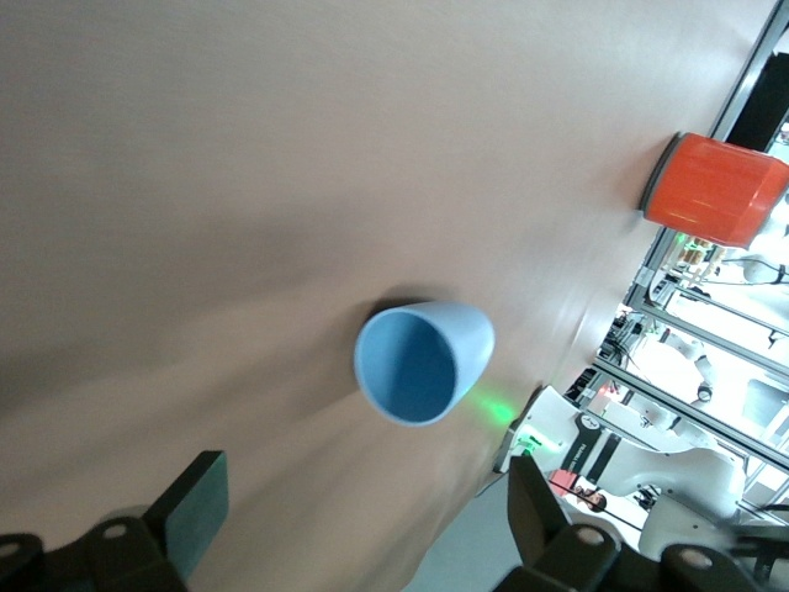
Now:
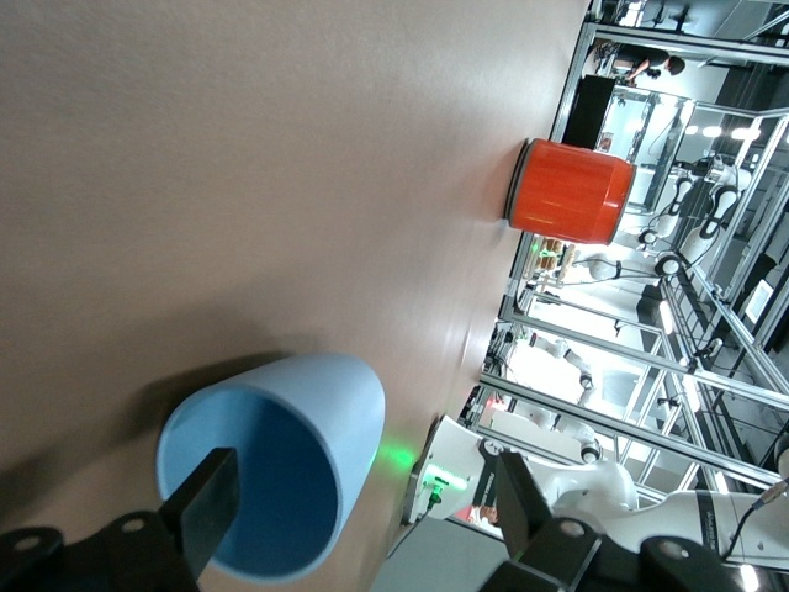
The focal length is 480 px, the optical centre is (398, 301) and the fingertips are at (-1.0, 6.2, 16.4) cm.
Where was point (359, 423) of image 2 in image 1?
[468, 358]
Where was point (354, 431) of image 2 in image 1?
[464, 360]
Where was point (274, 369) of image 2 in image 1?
[426, 305]
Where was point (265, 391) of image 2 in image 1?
[423, 316]
